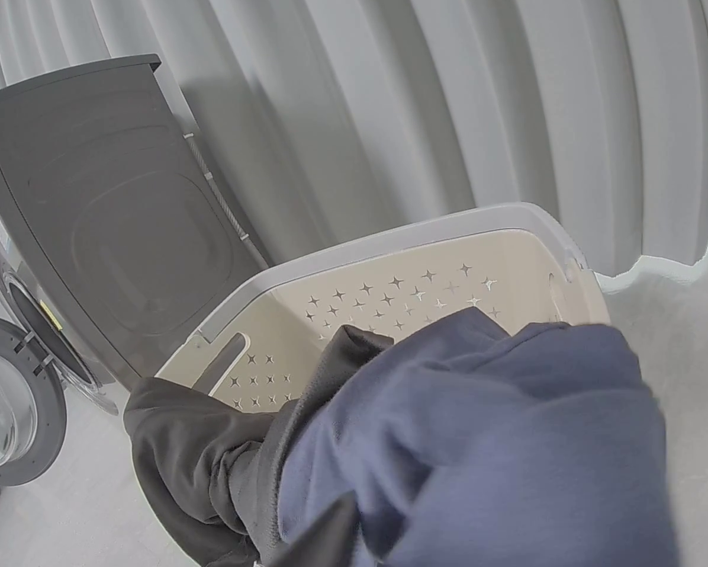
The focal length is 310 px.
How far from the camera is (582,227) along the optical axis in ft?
1.86

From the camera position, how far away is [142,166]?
50.9cm

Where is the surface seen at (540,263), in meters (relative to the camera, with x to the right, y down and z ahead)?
(0.156, -0.021, 0.232)

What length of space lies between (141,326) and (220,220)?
282mm

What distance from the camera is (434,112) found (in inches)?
22.63

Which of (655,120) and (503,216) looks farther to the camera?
(655,120)

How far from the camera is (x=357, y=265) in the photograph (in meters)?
0.35

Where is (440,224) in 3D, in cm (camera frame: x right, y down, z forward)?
(8.3, -5.9, 29.3)

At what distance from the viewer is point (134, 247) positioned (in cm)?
47.5

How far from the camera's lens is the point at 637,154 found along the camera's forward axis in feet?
1.47

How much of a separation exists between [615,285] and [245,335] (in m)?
0.76

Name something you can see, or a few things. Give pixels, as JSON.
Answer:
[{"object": "navy garment", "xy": [496, 493]}]

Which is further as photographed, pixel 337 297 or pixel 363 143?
pixel 363 143

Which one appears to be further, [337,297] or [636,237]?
[636,237]

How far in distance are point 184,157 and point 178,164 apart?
2.7cm

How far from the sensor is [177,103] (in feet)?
2.03

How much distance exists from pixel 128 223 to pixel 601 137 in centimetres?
85.0

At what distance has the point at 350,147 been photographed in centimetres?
69.8
